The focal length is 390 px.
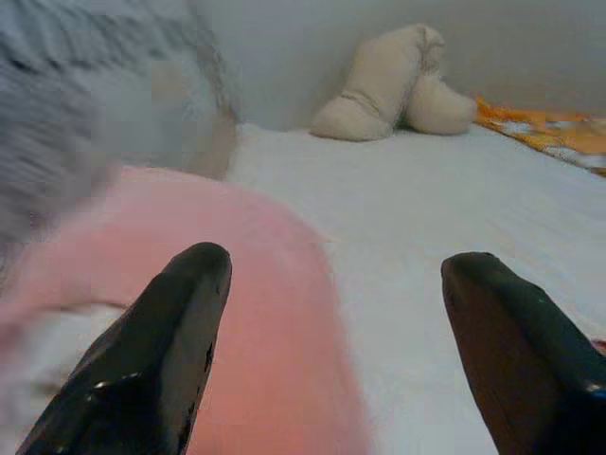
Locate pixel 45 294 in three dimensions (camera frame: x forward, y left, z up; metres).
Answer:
(0.179, 0.122, -0.031)

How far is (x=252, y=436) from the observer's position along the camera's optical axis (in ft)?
0.56

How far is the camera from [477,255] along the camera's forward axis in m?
0.10

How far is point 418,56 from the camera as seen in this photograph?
102.5 cm

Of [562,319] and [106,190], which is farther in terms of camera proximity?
[106,190]

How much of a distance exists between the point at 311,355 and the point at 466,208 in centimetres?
52.6

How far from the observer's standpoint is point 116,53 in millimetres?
448

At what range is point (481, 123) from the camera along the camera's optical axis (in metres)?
1.15

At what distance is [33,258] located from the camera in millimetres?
198

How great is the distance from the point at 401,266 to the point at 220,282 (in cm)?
43.3

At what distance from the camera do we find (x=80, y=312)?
178mm

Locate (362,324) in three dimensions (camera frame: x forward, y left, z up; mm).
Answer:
(395, -58, -100)

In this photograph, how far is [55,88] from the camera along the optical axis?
31.9cm

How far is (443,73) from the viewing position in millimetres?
1075

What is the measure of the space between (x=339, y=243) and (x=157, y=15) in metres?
0.49

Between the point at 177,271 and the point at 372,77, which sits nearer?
the point at 177,271

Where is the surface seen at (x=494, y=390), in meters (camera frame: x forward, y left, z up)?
(0.075, -0.037, -0.032)

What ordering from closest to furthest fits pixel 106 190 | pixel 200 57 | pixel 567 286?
pixel 106 190 → pixel 567 286 → pixel 200 57

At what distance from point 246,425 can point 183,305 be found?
127 mm

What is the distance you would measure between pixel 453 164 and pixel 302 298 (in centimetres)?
70.5

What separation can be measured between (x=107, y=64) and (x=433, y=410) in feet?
1.54

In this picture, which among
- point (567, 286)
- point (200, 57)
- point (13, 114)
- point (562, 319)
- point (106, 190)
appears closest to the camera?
point (562, 319)

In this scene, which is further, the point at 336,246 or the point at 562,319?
the point at 336,246
